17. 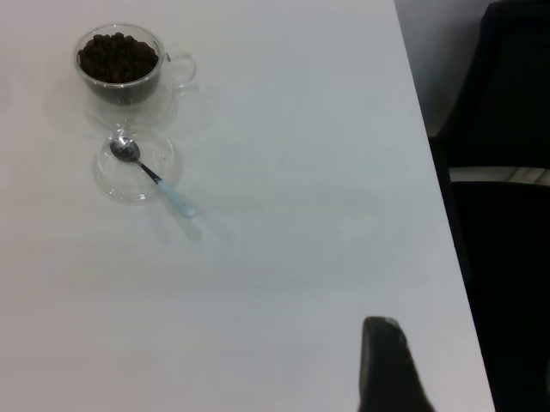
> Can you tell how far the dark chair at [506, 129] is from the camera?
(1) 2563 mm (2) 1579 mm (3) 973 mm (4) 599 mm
(3) 973 mm
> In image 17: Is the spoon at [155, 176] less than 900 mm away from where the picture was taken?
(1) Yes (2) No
(1) Yes
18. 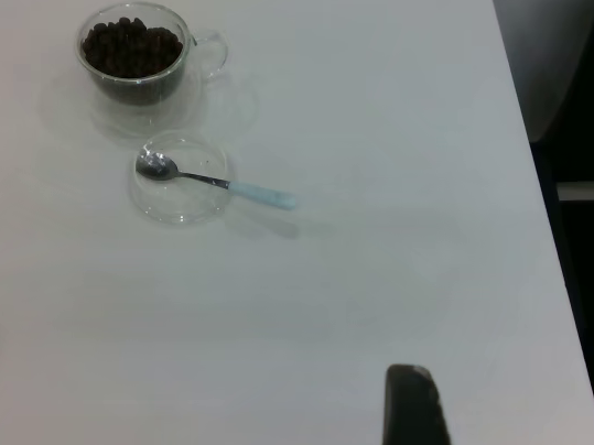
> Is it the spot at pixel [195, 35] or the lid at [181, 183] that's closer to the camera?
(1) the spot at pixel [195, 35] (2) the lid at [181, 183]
(2) the lid at [181, 183]
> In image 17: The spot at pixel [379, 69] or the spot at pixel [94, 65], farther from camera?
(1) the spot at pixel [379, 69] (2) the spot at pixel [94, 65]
(1) the spot at pixel [379, 69]
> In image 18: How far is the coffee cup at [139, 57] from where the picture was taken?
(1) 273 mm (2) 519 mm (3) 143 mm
(2) 519 mm
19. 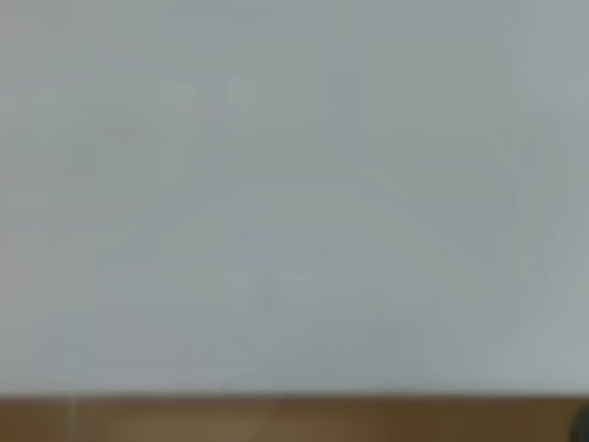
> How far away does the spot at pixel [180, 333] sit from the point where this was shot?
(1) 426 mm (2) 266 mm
(1) 426 mm
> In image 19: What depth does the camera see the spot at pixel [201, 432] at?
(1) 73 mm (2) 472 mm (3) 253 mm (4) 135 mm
(2) 472 mm
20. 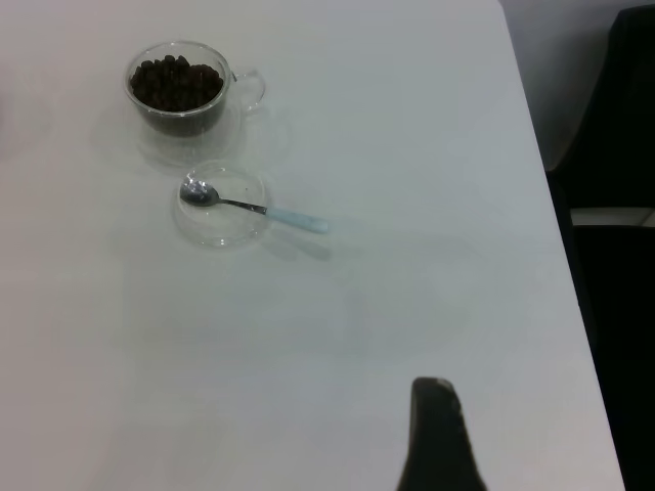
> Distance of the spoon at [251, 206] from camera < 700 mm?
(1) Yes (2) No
(1) Yes
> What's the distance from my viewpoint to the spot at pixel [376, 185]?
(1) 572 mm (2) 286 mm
(1) 572 mm
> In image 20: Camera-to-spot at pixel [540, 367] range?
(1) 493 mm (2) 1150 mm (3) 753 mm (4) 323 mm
(1) 493 mm
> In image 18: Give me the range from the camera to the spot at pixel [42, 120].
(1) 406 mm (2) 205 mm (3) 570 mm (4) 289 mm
(3) 570 mm
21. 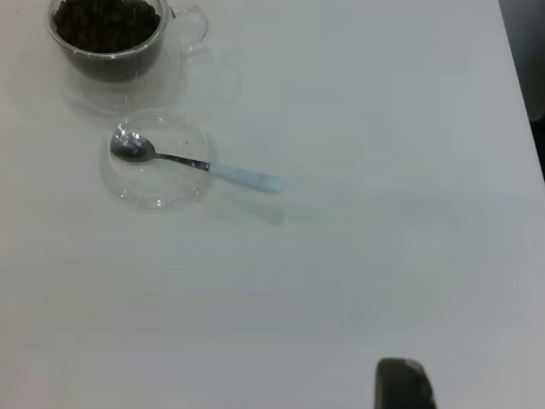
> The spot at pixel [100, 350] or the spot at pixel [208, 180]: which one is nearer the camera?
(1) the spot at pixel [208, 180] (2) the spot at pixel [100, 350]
(2) the spot at pixel [100, 350]
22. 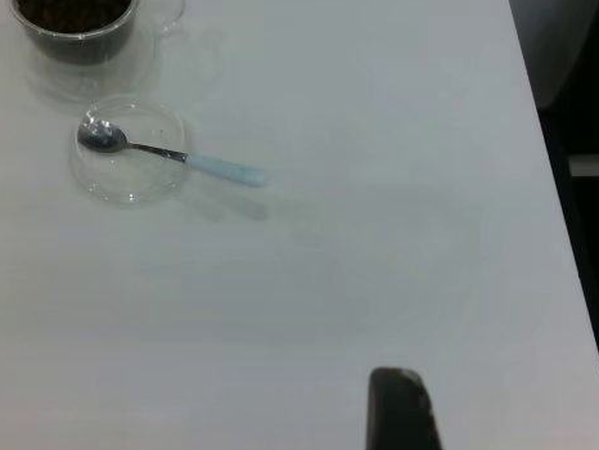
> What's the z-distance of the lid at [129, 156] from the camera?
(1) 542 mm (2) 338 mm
(1) 542 mm
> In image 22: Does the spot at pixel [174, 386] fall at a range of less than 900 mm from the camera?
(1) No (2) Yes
(2) Yes
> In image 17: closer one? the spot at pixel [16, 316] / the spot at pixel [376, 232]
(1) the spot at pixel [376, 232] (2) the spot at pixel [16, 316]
(2) the spot at pixel [16, 316]
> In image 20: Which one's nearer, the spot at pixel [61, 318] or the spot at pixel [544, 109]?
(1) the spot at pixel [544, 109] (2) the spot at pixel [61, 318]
(2) the spot at pixel [61, 318]
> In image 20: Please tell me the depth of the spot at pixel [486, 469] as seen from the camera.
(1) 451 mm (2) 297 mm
(1) 451 mm
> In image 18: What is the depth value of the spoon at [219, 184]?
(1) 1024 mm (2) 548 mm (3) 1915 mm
(2) 548 mm
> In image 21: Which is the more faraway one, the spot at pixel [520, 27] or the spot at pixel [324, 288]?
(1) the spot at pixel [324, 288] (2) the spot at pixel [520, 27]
(2) the spot at pixel [520, 27]
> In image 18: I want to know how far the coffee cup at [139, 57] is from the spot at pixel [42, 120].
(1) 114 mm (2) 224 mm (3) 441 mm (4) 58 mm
(1) 114 mm
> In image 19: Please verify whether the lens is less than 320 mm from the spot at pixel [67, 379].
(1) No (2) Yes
(1) No
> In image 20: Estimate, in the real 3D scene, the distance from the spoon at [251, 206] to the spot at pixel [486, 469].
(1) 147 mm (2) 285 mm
(2) 285 mm
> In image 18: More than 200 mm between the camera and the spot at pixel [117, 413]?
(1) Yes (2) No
(1) Yes
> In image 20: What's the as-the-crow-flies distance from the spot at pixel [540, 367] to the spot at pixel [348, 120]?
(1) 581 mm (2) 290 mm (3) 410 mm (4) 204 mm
(2) 290 mm
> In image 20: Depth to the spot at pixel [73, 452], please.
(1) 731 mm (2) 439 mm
(2) 439 mm
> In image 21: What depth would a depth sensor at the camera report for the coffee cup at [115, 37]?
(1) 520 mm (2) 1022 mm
(1) 520 mm
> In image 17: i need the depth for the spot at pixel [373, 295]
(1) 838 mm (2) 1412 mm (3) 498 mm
(3) 498 mm
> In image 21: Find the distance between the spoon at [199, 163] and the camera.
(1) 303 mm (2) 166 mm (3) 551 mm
(3) 551 mm
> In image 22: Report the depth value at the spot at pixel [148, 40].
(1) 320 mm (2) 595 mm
(2) 595 mm
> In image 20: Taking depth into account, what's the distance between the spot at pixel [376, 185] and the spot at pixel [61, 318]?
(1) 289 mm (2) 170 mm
(1) 289 mm
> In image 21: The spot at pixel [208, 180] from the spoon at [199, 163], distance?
16 mm
